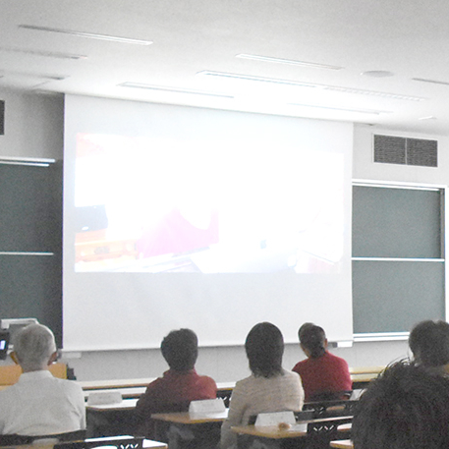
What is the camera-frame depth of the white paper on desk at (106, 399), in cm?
522.7
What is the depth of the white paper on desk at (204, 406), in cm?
474.2
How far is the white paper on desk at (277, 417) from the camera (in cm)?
430.5
